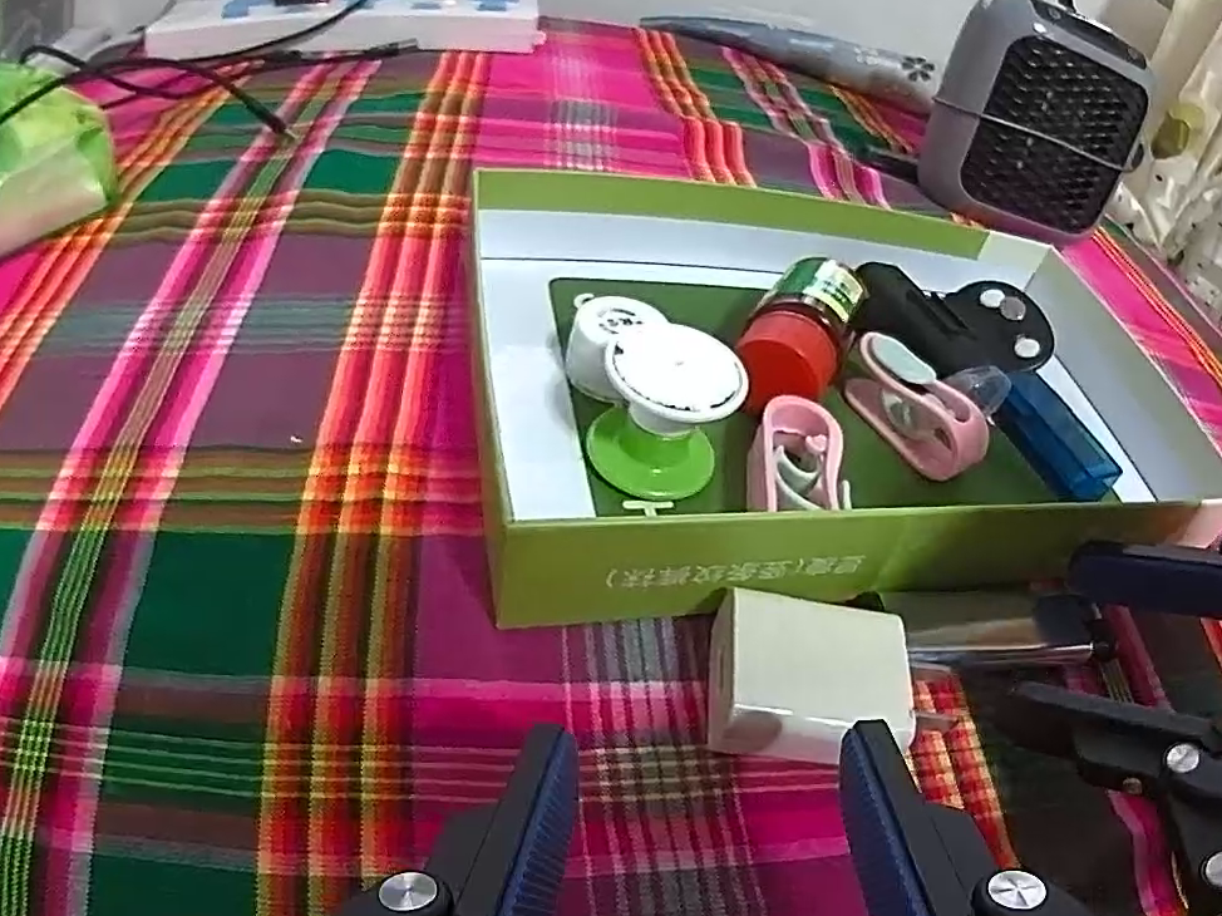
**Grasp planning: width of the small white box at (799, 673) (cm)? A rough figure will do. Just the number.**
4

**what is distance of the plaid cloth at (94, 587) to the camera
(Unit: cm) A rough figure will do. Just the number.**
14

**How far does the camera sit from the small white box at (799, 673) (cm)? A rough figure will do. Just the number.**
15

